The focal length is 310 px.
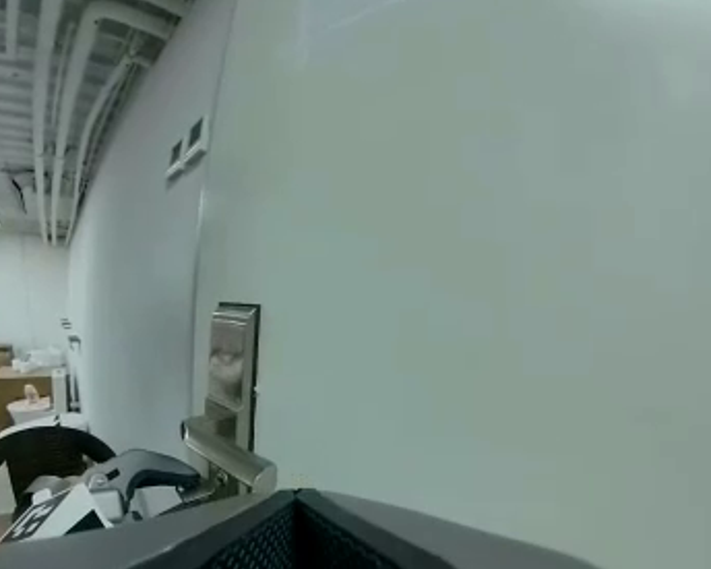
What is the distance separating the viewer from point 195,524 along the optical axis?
62 mm

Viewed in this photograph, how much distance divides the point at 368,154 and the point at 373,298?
112mm

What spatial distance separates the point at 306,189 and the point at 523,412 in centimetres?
23.4

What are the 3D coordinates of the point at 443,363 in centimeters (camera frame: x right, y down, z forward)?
(5.6, 4.7, 19.1)

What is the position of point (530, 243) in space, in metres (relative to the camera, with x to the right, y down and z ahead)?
(0.100, -0.025, 0.174)

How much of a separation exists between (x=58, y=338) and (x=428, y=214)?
539.4 centimetres

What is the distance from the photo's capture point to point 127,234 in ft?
3.16

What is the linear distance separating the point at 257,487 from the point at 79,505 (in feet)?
0.40

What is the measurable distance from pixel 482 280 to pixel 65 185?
11.888ft

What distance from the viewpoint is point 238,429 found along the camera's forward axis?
0.27m

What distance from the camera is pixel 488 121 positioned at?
194 mm

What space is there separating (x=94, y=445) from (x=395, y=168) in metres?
1.27

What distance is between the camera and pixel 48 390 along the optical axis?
1.97 metres

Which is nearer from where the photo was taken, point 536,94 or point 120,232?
point 536,94

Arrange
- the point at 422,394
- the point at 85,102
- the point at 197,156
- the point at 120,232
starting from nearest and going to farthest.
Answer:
1. the point at 422,394
2. the point at 197,156
3. the point at 120,232
4. the point at 85,102

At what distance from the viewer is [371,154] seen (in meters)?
0.24

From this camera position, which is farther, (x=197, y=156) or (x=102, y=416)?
(x=102, y=416)

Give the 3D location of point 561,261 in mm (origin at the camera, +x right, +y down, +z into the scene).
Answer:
(114, -15, 164)

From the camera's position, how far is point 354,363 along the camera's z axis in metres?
0.23

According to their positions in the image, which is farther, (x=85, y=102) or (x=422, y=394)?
(x=85, y=102)

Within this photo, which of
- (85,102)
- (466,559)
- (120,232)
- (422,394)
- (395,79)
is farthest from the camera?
(85,102)

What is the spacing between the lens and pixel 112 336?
1.03 meters

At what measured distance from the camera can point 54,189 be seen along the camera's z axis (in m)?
2.14
